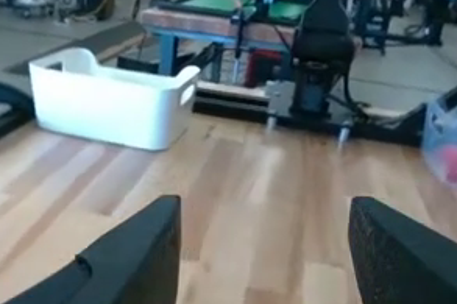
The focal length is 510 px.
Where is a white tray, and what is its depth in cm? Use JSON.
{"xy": [102, 103], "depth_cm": 60.3}
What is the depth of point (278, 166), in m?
0.614
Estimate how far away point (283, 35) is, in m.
1.705
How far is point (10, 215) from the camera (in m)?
0.442
